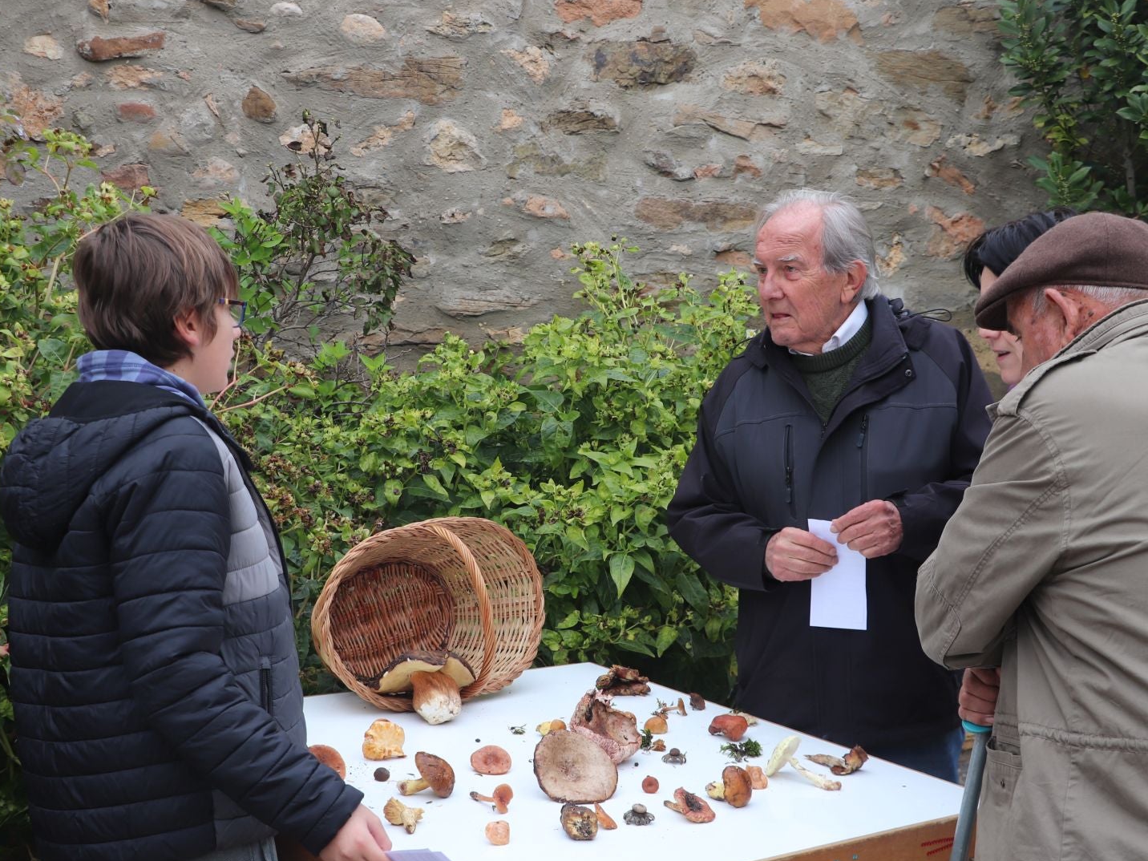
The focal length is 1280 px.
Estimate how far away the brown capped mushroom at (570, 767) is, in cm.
206.2
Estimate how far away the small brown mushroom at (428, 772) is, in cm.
202.5
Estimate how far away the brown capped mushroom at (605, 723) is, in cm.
233.4
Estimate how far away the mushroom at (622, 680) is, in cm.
265.4
